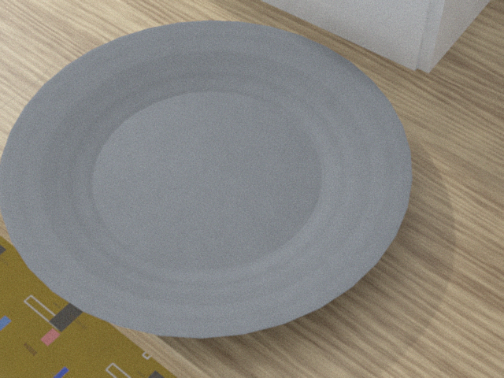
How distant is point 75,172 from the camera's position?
0.49 metres

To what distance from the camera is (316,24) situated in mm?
588

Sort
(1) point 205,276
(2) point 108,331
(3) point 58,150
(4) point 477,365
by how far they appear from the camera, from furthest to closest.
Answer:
(2) point 108,331, (3) point 58,150, (1) point 205,276, (4) point 477,365

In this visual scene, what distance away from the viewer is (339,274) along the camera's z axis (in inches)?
17.14

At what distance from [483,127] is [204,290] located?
0.22 metres

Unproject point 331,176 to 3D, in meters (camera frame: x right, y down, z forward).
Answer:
(0.048, -0.008, 0.494)

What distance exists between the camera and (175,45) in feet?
1.81

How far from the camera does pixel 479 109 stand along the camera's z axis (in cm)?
53.6

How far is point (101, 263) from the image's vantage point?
450 mm

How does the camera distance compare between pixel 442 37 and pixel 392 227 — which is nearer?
pixel 392 227

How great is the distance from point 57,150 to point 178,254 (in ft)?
0.35

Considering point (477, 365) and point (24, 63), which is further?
point (24, 63)

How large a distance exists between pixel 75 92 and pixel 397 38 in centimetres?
21.6

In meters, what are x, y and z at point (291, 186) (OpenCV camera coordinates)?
(0.024, -0.002, 0.491)

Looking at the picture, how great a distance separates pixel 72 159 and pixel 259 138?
11.7 cm

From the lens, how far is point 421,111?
0.54 metres

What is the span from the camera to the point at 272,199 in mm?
485
